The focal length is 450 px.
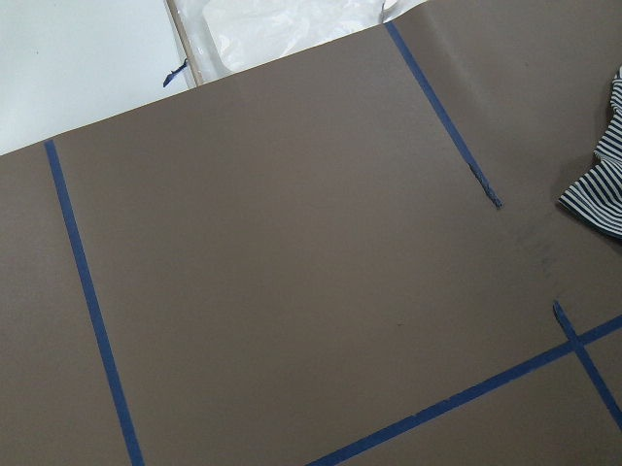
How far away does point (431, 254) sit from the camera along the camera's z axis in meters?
0.444

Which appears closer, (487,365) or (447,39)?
(487,365)

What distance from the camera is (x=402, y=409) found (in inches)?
15.78

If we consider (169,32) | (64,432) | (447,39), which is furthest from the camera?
(169,32)

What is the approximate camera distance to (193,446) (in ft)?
1.281

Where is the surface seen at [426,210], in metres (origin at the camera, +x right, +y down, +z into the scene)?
(0.116, -0.026, 0.459)

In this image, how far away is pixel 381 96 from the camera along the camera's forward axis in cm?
49.9

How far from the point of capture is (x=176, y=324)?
16.64 inches

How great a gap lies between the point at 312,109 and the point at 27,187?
0.308 m

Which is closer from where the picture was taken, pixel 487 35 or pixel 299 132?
pixel 299 132

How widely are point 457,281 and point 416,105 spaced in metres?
0.198

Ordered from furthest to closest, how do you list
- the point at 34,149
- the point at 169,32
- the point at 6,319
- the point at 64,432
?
the point at 169,32 → the point at 34,149 → the point at 6,319 → the point at 64,432

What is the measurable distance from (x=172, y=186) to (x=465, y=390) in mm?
344

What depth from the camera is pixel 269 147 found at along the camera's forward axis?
1.574 feet

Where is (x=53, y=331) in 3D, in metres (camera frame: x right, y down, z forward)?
(-0.240, 0.089, 0.420)

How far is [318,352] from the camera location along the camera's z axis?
1.362 ft

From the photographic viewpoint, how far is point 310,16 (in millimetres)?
649

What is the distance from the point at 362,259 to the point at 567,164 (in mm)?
244

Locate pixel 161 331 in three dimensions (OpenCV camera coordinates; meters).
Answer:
(-0.139, 0.089, 0.420)

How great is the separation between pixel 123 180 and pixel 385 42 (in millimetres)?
329

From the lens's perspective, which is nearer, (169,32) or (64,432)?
(64,432)

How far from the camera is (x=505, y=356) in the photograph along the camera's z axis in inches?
16.34

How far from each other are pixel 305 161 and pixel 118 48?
1.179 ft
